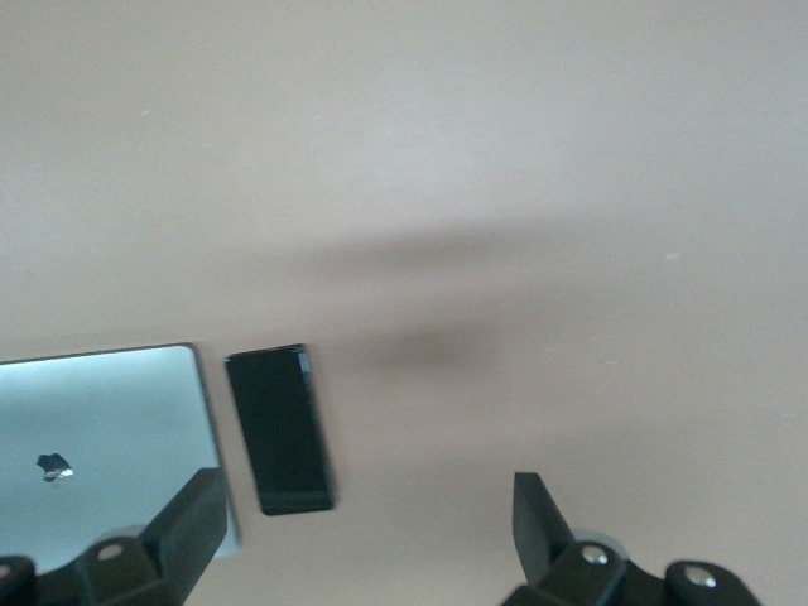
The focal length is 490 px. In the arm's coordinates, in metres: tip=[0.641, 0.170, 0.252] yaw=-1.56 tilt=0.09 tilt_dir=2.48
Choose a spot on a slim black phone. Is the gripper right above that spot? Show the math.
Slim black phone: at (270, 379)
Going straight down, the gripper lands at: (408, 318)
Gap right in the picture ~ -0.121 m
Gap up in the picture ~ -0.053 m
Picture right, in the arm's axes = (cos(yaw), sin(yaw)) = (cos(-1.56), sin(-1.56)) = (0.011, -1.000)
Picture up, in the arm's axes = (-sin(yaw), cos(yaw)) = (1.000, 0.011)
Move = gap right * picture right + gap up * picture up = -0.121 * (0.011, -1.000) + (-0.053) * (1.000, 0.011) = (-0.054, 0.120) m
Target = tip + move = (0.641, 0.170) + (-0.054, 0.120) = (0.587, 0.290) m
Distance to move = sqrt((-0.054)**2 + 0.120**2) = 0.132 m
Lined up (within 0.02 m)? 0.132 >= 0.02, so no
